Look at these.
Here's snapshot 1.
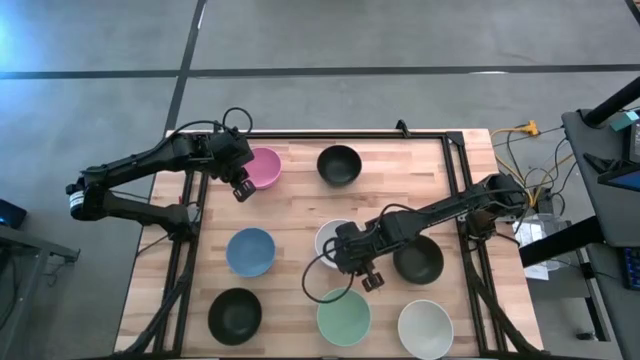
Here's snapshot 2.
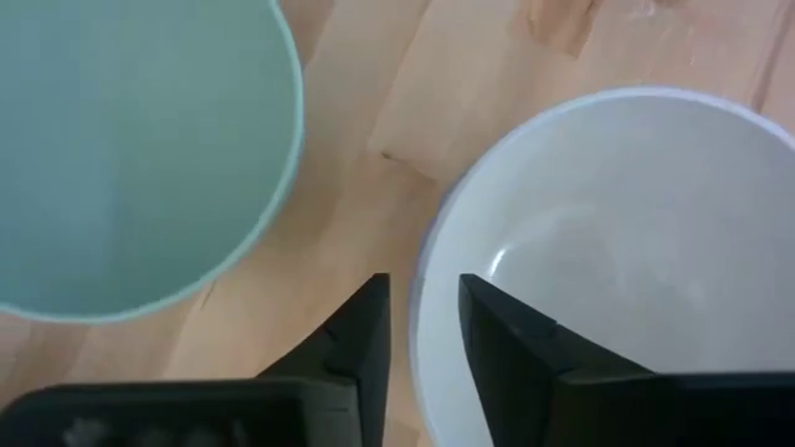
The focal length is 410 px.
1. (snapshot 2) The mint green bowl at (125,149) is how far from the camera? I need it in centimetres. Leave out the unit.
19.5
